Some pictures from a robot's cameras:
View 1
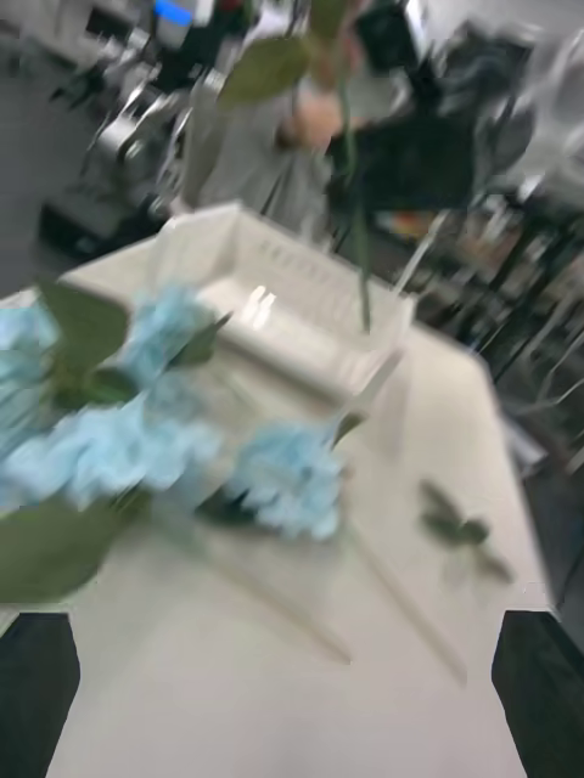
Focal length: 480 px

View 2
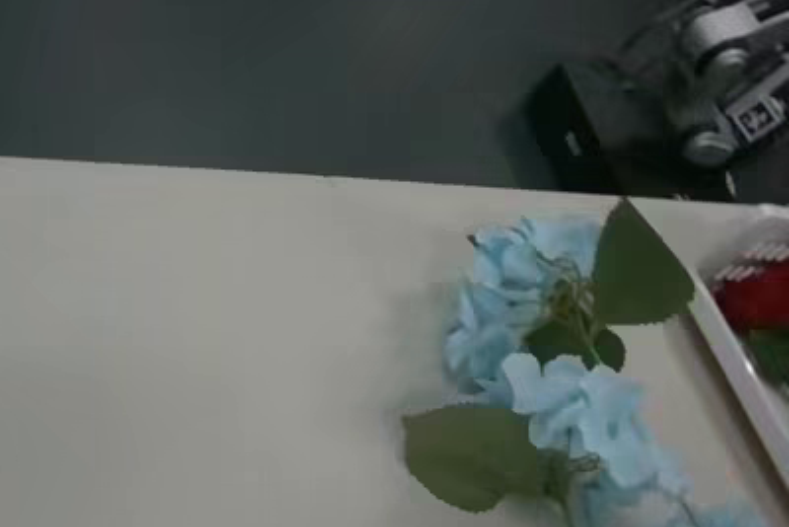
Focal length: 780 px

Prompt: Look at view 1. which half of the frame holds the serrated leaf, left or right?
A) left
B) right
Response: A) left

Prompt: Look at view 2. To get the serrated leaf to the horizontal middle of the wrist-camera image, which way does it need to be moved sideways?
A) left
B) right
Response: A) left

